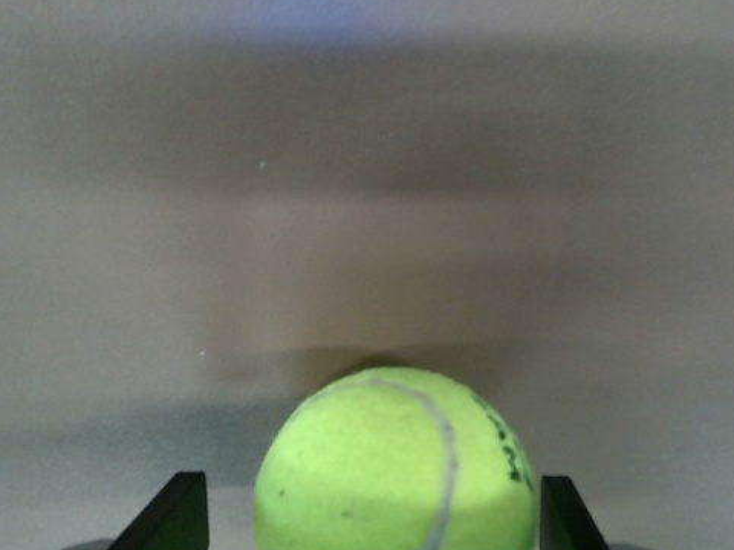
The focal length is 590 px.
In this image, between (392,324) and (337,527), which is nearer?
(337,527)

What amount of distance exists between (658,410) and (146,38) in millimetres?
169

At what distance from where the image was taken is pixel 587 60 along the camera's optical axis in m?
0.124

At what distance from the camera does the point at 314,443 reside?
131mm

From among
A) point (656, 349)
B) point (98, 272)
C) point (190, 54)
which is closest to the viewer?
point (190, 54)

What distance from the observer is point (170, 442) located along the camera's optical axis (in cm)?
16.5

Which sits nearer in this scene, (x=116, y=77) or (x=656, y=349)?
(x=116, y=77)

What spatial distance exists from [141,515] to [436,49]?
0.117m

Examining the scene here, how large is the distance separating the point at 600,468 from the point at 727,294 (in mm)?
69

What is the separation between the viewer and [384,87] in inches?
4.89

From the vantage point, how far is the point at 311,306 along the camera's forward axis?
0.148 metres

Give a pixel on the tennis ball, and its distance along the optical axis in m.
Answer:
(396, 503), 0.121 m

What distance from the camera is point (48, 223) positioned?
13.3cm

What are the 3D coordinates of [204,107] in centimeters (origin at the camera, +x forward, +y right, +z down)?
(12.4, -3.3, -3.4)

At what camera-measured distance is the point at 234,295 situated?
0.145m

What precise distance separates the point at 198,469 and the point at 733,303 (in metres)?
0.158

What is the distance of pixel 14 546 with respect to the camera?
0.178 meters

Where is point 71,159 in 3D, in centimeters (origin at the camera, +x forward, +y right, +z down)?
(12.7, -6.1, -2.4)
